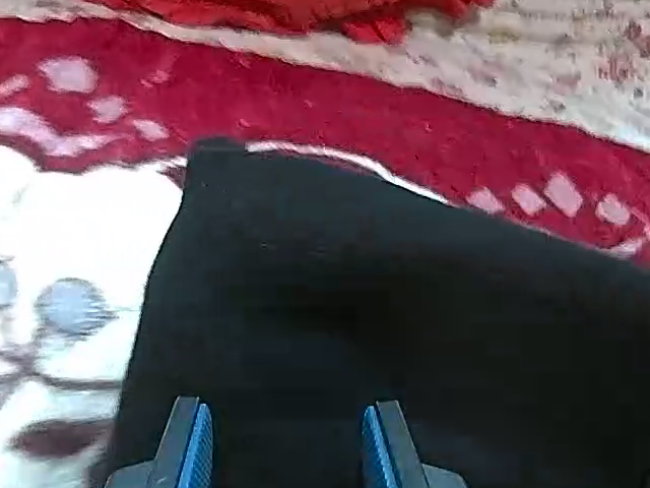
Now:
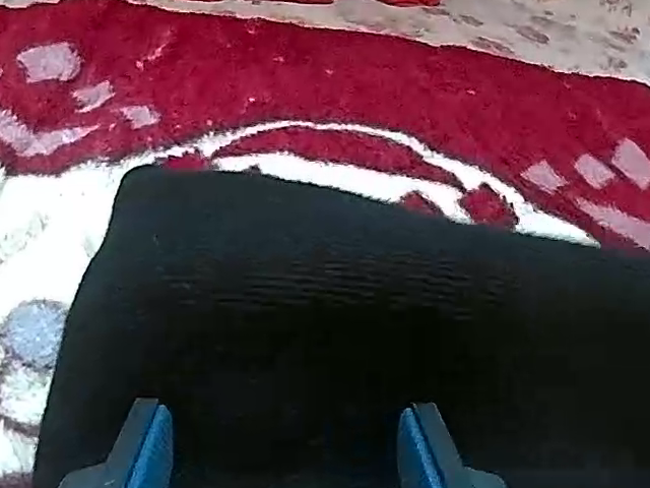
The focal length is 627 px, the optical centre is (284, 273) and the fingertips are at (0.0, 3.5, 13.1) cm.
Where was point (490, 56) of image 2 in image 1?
[444, 97]
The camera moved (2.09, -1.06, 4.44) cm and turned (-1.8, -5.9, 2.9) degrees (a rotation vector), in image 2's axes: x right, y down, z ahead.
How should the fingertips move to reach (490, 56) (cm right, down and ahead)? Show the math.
Match in image 1: (444, 97)
Lens distortion: too large to triangulate
Estimated depth: about 30.2 cm
Right of the camera: about 10.8 cm
Down from the camera: about -11.3 cm
Offset = (right, down, depth) - fingertips = (10.8, -11.3, 30.2) - (0.0, 3.5, 13.1) = (10.8, -14.8, 17.1) cm
Between the fingers? no
